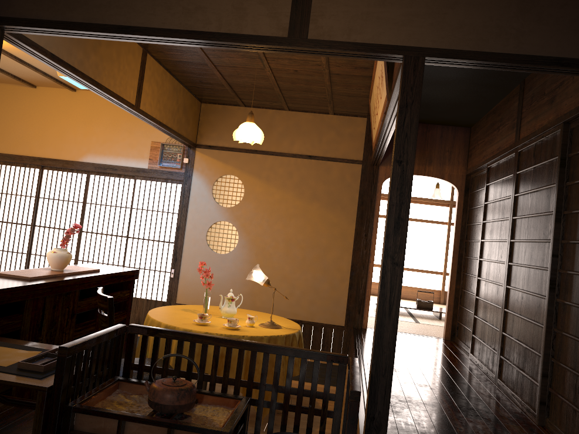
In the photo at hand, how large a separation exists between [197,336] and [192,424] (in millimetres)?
658

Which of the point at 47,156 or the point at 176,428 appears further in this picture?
the point at 47,156

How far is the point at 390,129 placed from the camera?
171 inches

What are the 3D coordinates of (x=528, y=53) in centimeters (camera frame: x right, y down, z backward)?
(117, -80, -252)

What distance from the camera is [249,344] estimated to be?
101 inches

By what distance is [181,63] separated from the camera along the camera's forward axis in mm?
5157

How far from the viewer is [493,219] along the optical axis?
5.02 metres

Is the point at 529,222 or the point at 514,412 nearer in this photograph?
the point at 514,412

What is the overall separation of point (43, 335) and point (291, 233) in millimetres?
3444

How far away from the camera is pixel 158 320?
13.4 feet

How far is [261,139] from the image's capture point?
253 inches

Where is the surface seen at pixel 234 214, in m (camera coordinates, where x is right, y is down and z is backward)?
(-0.70, -0.03, -6.61)

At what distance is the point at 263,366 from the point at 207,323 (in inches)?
64.0

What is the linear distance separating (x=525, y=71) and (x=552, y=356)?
1.91 meters

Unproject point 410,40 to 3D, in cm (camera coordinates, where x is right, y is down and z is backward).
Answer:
(61, -89, -259)

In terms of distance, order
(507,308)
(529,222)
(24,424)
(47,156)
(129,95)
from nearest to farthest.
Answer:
(24,424)
(529,222)
(507,308)
(129,95)
(47,156)

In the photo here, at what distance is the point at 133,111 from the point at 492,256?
11.9 feet

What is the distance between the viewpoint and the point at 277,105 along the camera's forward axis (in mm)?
6441

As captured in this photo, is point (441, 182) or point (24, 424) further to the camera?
point (441, 182)

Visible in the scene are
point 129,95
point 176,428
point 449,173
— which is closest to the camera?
point 176,428

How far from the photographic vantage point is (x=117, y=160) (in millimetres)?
6818

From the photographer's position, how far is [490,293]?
16.0ft

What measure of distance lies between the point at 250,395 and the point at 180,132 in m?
4.12
